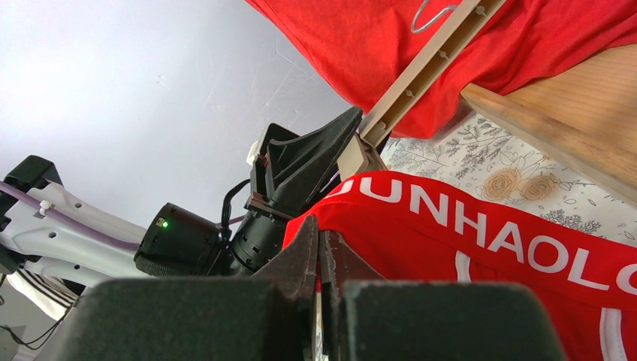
### What is the depth value of point x=598, y=74 (centimetres)?
29.8 cm.

### How far would I have to move to get from point x=194, y=107 to point x=423, y=298 in a straight line (centimetres)?
69.9 cm.

### How far into the scene is point x=423, y=298, counting from the camera (centimetres)?
3.2 cm.

### Which is nearer to us in this shot, point x=581, y=126 or point x=23, y=15?
Point x=581, y=126.

### What's the range from the camera to point x=248, y=128 (centimetres)?
68.4 cm.

### In this picture, how far from the camera is point x=194, y=107 (centimetres)?
65.6 cm.

### Is point x=457, y=205 less than 40 cm out from the lens? (yes/no)
Yes.

### What is the distance between point x=581, y=126 and point x=248, y=128, measured point to point (centimetres)?
55.9 cm.

